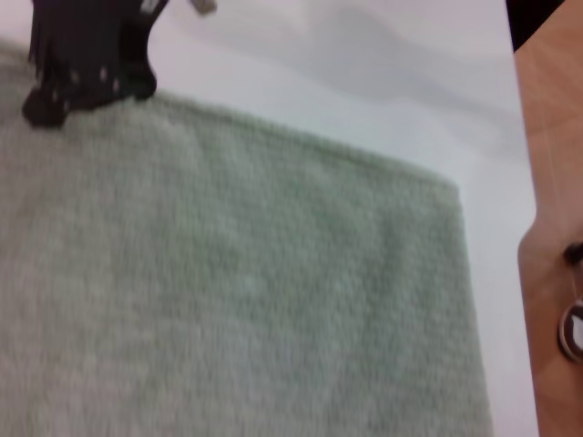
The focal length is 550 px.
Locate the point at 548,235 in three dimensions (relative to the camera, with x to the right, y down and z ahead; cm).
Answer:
(71.6, 4.0, 152.3)

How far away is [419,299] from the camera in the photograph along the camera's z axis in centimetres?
34.8

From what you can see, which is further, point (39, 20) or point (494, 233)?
point (494, 233)

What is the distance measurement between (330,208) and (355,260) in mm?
41

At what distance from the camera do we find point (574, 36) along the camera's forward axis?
2.213m

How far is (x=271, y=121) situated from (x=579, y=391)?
1203 millimetres

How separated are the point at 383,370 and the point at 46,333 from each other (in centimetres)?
17.7

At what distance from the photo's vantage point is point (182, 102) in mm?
377

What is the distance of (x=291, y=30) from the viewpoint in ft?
1.556

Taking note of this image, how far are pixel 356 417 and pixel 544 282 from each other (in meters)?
1.288

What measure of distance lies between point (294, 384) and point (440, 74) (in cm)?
33.9

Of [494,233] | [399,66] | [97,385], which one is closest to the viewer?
[97,385]

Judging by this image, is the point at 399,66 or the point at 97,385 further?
the point at 399,66

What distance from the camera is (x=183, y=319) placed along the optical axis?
294mm

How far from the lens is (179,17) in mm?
437

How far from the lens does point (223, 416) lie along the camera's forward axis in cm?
27.3

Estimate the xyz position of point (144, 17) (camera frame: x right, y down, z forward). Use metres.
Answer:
(-0.073, -0.105, 0.289)

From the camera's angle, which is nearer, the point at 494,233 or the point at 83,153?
the point at 83,153

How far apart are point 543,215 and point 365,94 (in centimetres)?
128.4

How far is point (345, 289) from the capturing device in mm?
335

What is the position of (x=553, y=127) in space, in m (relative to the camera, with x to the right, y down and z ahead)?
(0.865, -0.301, 1.811)

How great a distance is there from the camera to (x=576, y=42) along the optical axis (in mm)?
2189

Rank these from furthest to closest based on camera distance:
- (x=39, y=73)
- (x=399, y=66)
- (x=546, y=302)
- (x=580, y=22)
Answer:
(x=580, y=22) > (x=546, y=302) > (x=399, y=66) > (x=39, y=73)
